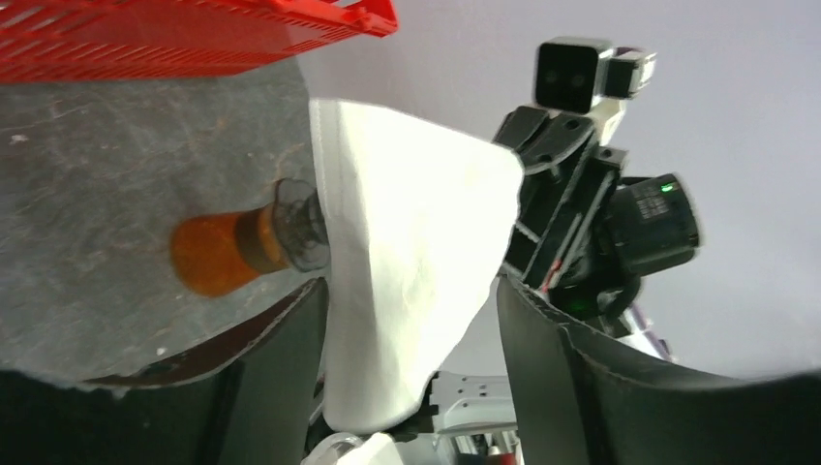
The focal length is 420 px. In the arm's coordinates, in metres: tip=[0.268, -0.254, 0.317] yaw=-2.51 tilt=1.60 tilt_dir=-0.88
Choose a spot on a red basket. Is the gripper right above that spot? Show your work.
Red basket: pixel (70, 39)
Going straight down, the gripper lands at: (406, 287)
Gap right in the picture ~ -0.109 m
Gap up in the picture ~ 0.176 m
Picture right, in the arm's axes = (cos(yaw), sin(yaw)) = (cos(-2.51), sin(-2.51)) = (-0.807, -0.590)
Picture up, in the arm's axes = (-sin(yaw), cos(yaw)) = (0.590, -0.807)
Move = gap right * picture right + gap up * picture up = -0.109 * (-0.807, -0.590) + 0.176 * (0.590, -0.807) = (0.192, -0.078) m
New position = tip + move = (0.268, -0.254) + (0.192, -0.078) = (0.460, -0.332) m
Length of the move = sqrt(0.192**2 + (-0.078)**2) = 0.207 m
Lined up (within 0.02 m)? 0.207 >= 0.02, so no
